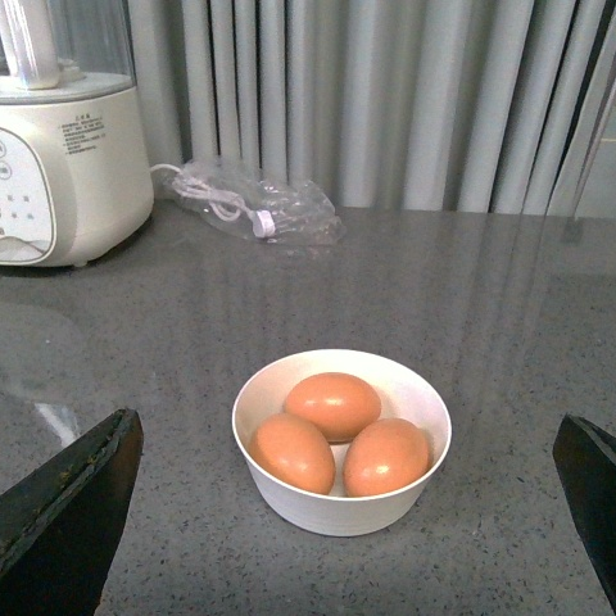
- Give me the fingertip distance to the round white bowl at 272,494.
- That's about 6.7 inches.
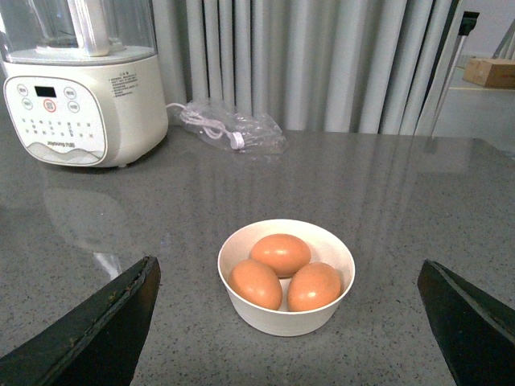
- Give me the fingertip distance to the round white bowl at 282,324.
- That's about 6.5 inches.
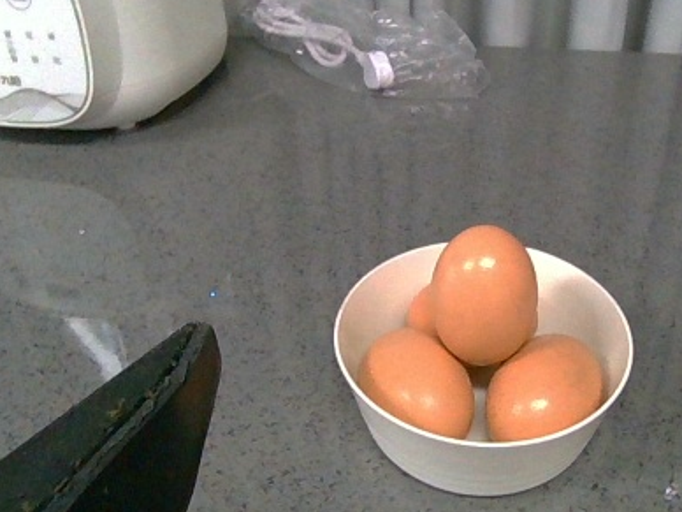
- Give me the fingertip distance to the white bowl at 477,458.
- That's about 6.2 inches.
